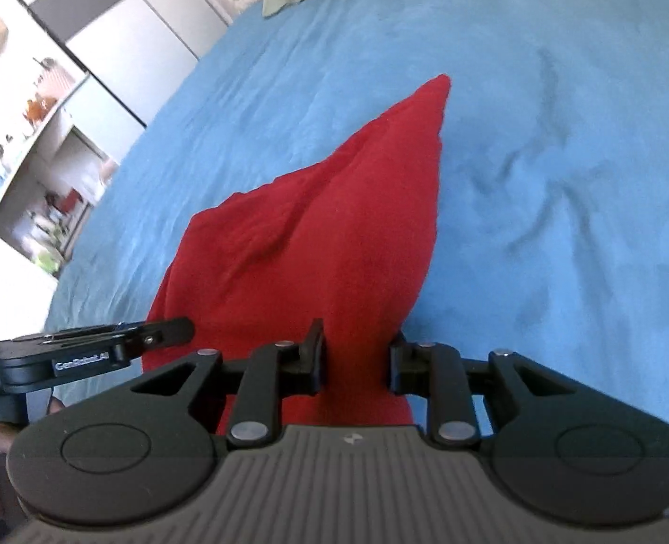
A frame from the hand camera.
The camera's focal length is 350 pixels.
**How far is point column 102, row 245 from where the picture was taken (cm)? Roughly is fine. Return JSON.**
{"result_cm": 57}

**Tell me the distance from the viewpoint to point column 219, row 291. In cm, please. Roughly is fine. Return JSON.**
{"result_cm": 22}

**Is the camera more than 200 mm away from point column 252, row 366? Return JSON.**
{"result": false}

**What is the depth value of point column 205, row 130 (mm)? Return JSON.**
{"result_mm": 555}

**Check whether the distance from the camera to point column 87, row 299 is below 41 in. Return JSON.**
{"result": true}

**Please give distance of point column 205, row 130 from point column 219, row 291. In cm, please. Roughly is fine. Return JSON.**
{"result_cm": 45}

